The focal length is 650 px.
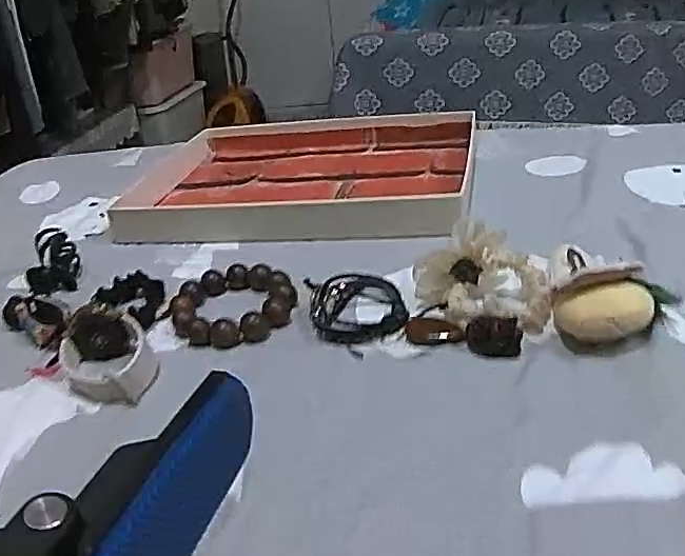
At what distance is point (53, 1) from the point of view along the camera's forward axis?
1.886 m

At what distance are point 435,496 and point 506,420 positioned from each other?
0.060 meters

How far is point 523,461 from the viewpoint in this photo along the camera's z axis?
28.1cm

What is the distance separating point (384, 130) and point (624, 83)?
1180 mm

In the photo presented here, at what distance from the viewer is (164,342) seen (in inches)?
16.83

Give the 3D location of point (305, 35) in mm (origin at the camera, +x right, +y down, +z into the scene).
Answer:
(-263, -1403, 3653)

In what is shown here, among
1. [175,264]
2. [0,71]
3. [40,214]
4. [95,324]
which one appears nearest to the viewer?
[95,324]

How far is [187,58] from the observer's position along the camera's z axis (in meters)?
3.286

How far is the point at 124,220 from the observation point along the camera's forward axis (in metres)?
0.575

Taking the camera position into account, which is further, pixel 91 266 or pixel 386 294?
pixel 91 266

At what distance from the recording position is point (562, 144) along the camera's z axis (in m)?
0.647

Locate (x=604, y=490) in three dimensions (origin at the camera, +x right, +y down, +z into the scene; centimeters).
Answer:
(10.7, 9.5, 25.4)

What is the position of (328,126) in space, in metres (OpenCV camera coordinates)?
(-0.019, -0.171, 0.736)

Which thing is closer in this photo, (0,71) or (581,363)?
(581,363)

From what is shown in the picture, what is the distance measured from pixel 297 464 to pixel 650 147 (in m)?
0.492

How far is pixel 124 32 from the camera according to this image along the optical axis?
2.409 metres

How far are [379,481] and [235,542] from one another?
7.2cm

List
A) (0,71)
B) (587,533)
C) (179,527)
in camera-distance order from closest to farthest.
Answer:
(179,527)
(587,533)
(0,71)

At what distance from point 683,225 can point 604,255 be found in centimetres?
7.8

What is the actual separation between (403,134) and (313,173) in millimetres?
116

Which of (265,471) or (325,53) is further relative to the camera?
(325,53)

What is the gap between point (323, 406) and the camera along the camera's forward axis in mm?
346

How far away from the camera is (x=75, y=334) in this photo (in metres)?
0.408
